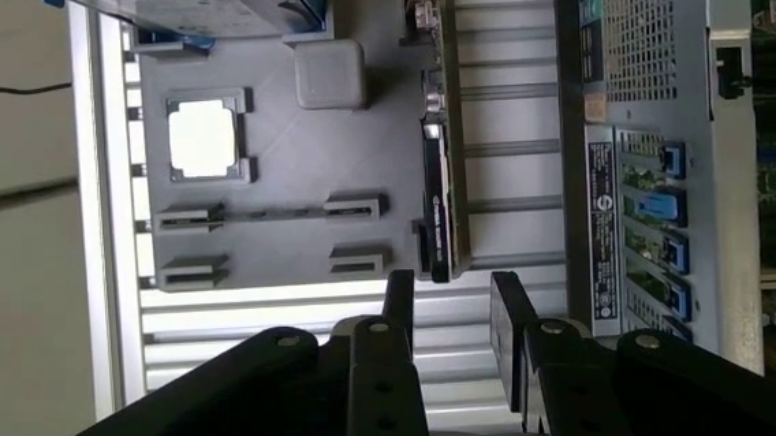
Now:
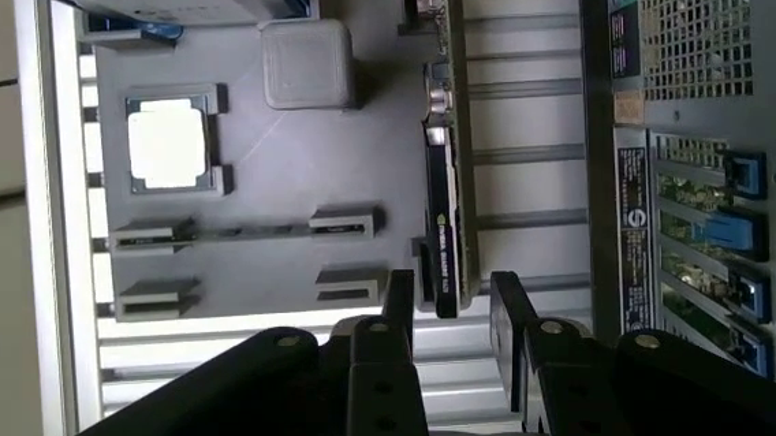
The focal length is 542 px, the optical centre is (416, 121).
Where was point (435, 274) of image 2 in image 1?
[430, 247]
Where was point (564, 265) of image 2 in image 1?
[543, 244]
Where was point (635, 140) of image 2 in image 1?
[603, 135]
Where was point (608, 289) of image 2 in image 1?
[580, 264]
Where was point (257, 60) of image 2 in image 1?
[278, 67]
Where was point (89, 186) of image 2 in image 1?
[132, 175]
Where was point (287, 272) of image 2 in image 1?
[304, 249]
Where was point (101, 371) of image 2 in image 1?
[144, 335]
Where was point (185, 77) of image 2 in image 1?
[216, 81]
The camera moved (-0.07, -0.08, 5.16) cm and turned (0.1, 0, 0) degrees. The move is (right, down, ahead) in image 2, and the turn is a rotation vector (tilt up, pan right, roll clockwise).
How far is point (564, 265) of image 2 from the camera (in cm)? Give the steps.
In image 1: (543, 244)
Lens distortion: small
Without the rotation = (543, 244) rotated by (-0.1, 0, 0) degrees = (543, 245)
Parallax in x = 543 - 564 = -21 px
Pixels from centre = 543 - 416 = 127 px
Depth = (focal length · move right - pixels from centre · move ahead) / parallax = (542 · (-0.07) - 127 · 5.16) / (-21) = (-37.94 - 655.32) / (-21) = -693.26 / (-21) = 33.0 cm
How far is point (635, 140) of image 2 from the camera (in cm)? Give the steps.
In image 1: (603, 135)
Lens distortion: small
Without the rotation = (603, 135) rotated by (-0.1, 0, 0) degrees = (603, 136)
Parallax in x = 603 - 635 = -32 px
Pixels from centre = 603 - 416 = 187 px
Depth = (focal length · move right - pixels from centre · move ahead) / parallax = (542 · (-0.07) - 187 · 5.16) / (-32) = (-37.94 - 964.92) / (-32) = -1002.86 / (-32) = 31.3 cm
